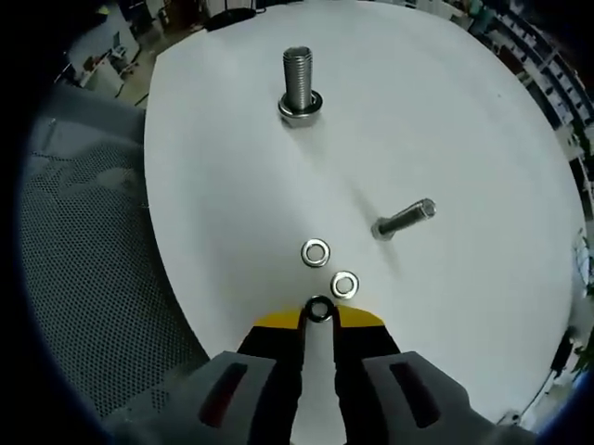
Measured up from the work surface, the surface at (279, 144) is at 0 cm.
